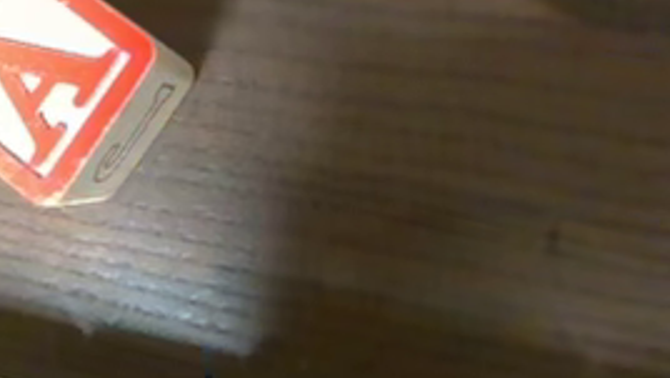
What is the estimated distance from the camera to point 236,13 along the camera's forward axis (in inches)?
5.67

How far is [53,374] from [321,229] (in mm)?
57

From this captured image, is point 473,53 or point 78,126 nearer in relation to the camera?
point 78,126

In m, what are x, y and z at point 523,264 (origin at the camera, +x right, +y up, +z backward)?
(0.030, -0.012, -0.144)

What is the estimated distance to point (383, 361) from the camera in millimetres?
144

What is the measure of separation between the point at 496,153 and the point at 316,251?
1.35 inches

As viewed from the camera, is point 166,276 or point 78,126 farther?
point 166,276

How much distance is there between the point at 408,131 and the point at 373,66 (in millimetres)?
13

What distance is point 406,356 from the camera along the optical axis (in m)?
0.144

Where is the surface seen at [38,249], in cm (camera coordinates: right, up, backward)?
(-5.5, -1.1, -14.5)

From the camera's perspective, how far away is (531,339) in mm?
144

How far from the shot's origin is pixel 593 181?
143 mm

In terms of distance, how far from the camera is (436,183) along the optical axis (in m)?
0.144

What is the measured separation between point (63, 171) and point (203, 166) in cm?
3.4

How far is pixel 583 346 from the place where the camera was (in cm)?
14.4

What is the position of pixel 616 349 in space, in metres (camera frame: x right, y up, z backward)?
(0.045, -0.026, -0.143)

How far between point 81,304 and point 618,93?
99 mm

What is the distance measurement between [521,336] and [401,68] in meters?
0.049

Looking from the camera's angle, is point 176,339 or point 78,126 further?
point 176,339

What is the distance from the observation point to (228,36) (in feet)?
0.473

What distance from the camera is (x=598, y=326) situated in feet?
0.471
